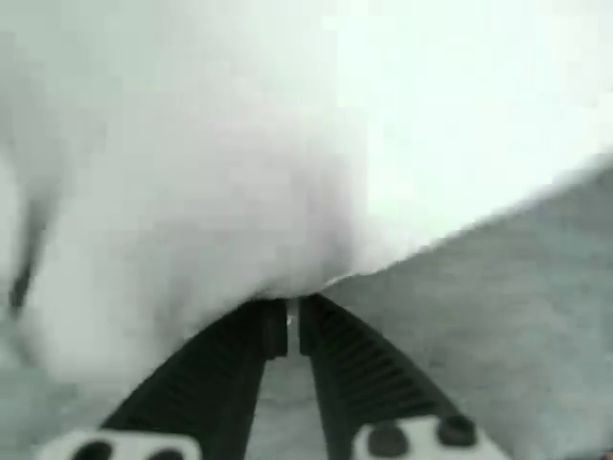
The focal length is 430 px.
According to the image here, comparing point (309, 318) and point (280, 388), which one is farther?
point (280, 388)

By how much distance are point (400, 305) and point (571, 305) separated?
0.206 feet

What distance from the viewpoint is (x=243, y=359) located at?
114mm

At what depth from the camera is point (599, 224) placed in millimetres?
130

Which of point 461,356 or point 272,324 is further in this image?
point 461,356

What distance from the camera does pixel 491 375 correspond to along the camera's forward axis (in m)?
0.169

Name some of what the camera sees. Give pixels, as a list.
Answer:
- white shirt (240, 144)

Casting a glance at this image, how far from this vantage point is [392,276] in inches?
5.37

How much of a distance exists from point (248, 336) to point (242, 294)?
21 millimetres

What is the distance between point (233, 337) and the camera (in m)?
0.121

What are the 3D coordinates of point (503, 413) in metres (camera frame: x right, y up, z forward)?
(0.085, -0.078, 0.186)

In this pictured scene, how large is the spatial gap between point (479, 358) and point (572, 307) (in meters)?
0.037

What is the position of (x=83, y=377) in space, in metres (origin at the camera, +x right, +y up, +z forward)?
(-0.073, -0.048, 0.144)

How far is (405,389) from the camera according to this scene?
9.8cm

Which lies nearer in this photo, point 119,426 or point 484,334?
point 119,426

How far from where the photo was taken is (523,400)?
18.3 centimetres

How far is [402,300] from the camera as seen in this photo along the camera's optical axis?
0.454 ft
